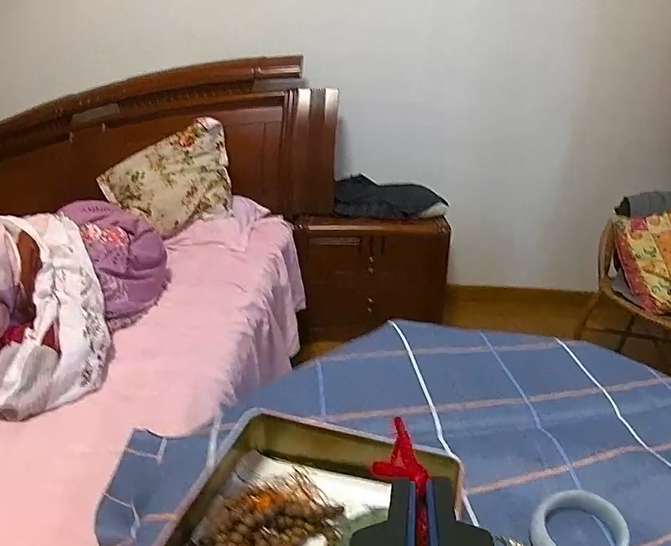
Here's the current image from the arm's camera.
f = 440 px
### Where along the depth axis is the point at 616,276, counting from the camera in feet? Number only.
3.9

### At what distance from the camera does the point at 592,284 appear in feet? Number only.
6.5

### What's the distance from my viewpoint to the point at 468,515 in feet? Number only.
0.8

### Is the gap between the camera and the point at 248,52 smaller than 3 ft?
No

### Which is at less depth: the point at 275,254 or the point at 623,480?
point at 623,480

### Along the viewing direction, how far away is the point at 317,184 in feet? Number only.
5.2

